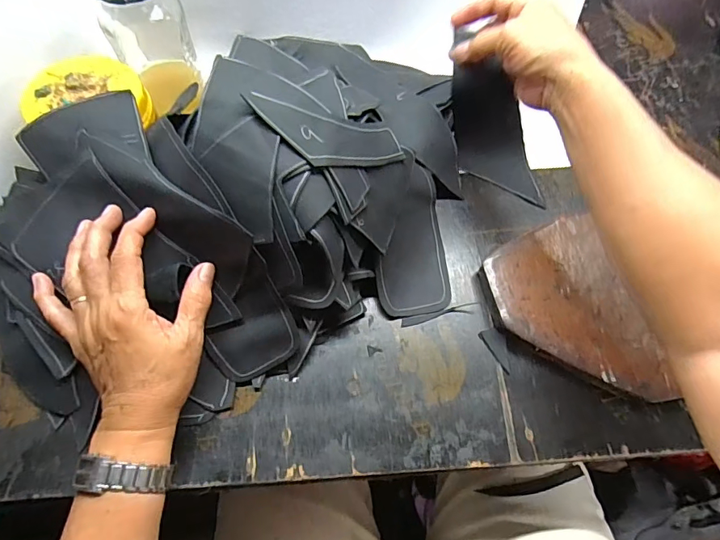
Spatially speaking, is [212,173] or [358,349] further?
[358,349]

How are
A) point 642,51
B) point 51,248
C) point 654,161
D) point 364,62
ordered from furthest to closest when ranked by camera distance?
point 642,51 > point 364,62 > point 51,248 > point 654,161

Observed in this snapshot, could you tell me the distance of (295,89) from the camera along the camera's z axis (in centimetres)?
34.1

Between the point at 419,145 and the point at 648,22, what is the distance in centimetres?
41.1

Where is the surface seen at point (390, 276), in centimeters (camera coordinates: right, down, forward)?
(2.7, 0.5, 39.9)

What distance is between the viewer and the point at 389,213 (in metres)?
0.387

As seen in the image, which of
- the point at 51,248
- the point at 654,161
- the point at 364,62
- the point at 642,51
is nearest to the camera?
the point at 654,161

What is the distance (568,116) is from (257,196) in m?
0.241

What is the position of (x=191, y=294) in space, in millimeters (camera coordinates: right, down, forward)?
(-125, 18, 333)

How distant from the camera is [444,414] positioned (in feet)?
1.205

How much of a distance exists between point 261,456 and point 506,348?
0.723 feet

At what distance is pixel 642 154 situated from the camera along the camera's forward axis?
307 millimetres

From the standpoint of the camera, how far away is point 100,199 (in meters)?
0.343

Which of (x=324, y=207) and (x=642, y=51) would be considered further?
(x=642, y=51)

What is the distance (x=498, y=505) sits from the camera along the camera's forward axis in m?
0.437

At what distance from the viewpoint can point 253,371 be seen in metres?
0.363

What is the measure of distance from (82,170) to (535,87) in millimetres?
358

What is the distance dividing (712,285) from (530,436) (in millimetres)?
172

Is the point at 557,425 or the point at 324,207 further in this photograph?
the point at 557,425

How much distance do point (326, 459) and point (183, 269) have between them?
18.2 cm

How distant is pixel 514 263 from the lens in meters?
0.407

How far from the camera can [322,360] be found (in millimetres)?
381

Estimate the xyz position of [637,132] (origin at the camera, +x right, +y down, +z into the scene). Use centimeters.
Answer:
(19.1, -9.5, 31.1)
